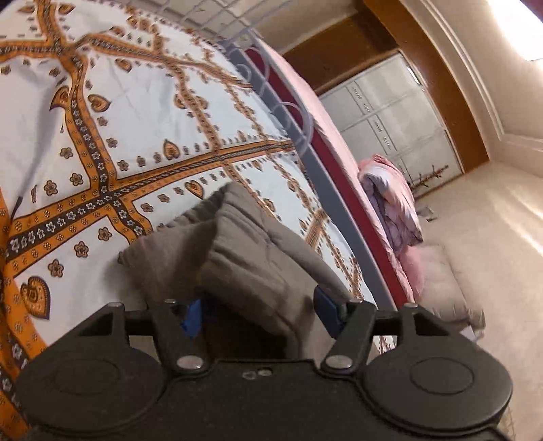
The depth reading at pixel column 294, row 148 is 0.66 m.
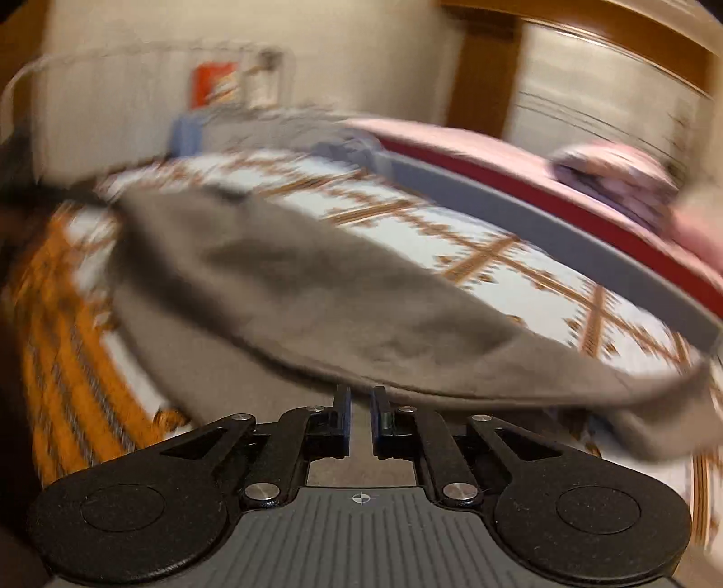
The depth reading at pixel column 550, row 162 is 1.07 m.
